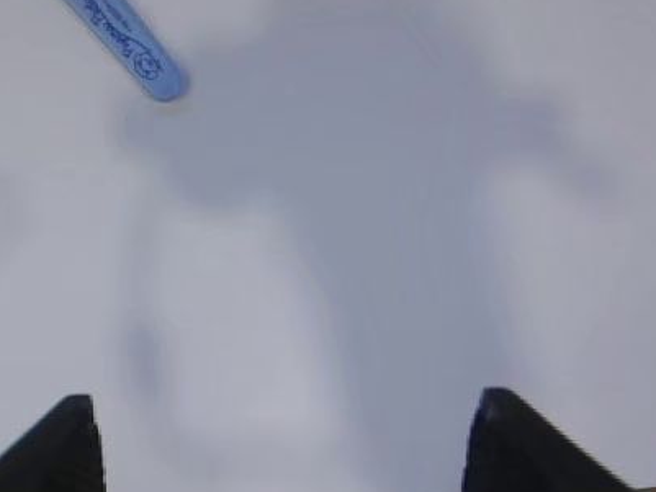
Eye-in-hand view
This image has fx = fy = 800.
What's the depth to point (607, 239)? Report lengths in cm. Approx. 31.3 centimetres
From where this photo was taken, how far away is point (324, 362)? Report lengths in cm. Approx. 31.7 centimetres
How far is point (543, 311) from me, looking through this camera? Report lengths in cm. Approx. 31.5 centimetres
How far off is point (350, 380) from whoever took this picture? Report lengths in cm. Approx. 31.7 centimetres
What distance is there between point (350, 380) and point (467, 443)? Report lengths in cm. Approx. 5.1 centimetres
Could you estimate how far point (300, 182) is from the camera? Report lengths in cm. Approx. 31.3 centimetres
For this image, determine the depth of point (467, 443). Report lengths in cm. Approx. 31.8 centimetres
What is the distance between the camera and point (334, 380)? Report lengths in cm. Approx. 31.7 centimetres
